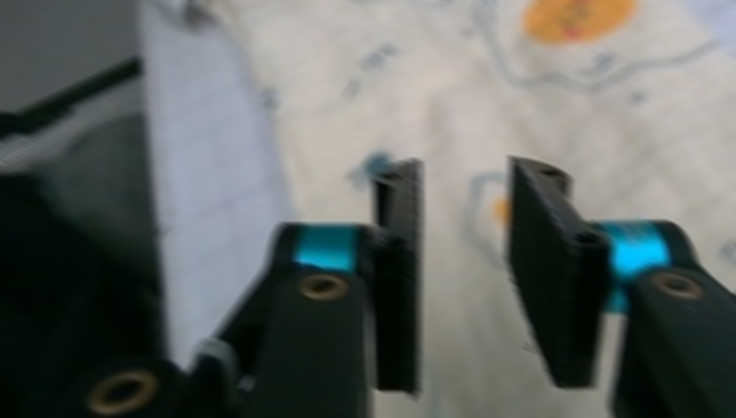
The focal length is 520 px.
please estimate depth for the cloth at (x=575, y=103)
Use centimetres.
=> 16.1cm.
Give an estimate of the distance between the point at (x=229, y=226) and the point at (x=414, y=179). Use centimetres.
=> 10.4cm.
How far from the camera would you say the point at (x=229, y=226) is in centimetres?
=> 18.2cm.
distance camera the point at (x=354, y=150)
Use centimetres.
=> 18.1cm.
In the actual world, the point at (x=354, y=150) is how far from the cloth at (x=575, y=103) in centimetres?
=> 7.6cm.
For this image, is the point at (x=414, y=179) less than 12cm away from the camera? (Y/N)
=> Y.
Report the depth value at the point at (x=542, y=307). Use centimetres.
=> 8.6cm.
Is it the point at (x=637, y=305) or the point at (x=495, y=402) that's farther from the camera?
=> The point at (x=495, y=402).
